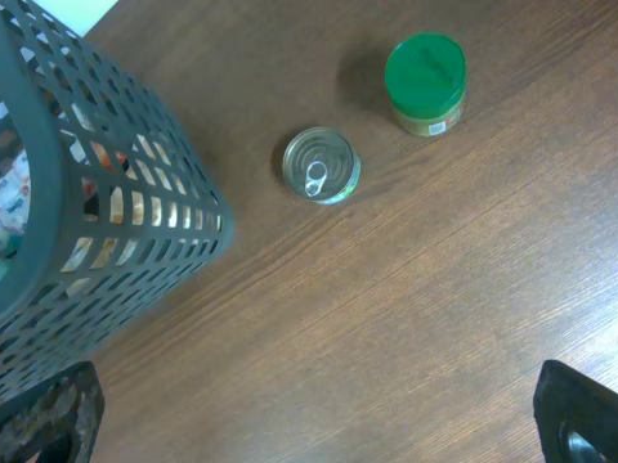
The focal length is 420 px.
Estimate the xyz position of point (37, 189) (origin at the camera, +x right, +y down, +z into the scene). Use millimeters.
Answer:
(-131, -20, 205)

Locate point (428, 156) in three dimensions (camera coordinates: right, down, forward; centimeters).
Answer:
(12.1, -7.6, 41.8)

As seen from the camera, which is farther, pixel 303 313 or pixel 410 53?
pixel 303 313

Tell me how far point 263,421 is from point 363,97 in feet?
1.211

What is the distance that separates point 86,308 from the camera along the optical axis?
32.4 cm

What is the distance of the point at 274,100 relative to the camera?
47.6 centimetres

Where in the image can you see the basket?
(107, 167)

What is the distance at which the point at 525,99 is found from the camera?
1.282ft

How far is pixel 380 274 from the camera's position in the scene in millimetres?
427

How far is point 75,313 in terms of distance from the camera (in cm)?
31.2

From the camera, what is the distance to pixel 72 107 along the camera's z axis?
268 mm

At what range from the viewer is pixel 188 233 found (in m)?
0.370

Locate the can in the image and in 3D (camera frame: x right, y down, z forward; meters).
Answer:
[321, 165], at (0.013, -0.067, 0.420)

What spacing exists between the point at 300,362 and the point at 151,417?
207 mm

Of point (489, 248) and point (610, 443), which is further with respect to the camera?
point (489, 248)

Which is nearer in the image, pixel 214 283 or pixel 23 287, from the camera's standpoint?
pixel 23 287

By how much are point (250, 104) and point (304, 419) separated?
1.168 ft

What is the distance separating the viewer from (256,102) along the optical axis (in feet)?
1.584

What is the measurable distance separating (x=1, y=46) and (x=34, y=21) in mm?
109

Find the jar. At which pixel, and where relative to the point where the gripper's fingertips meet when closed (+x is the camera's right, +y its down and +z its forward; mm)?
(426,81), offset (94, -158, 244)
